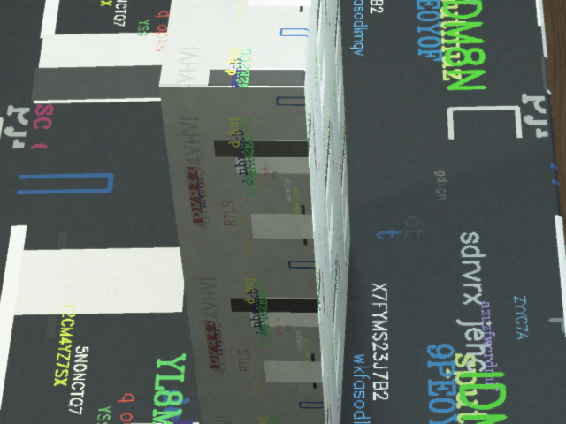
Operator: Is pixel 452,160 less than 2300 mm from the camera?
Robot: yep
Operator: Compute the depth of pixel 263,355 in camera coordinates. Report lengths in millimetres.
Robot: 872 mm
Operator: Work out how far pixel 335,224 is from the camera's viewpoint. Report lengths in millimetres.
Robot: 968 mm
Operator: is pixel 543,232 more distant from the lens than pixel 303,306
Robot: yep
Operator: I need to know which of pixel 431,156 and pixel 221,360 is farther from the camera.
Robot: pixel 431,156
Operator: Checking: how far is pixel 452,160 from pixel 543,232 in millimetres?
Robot: 69 mm
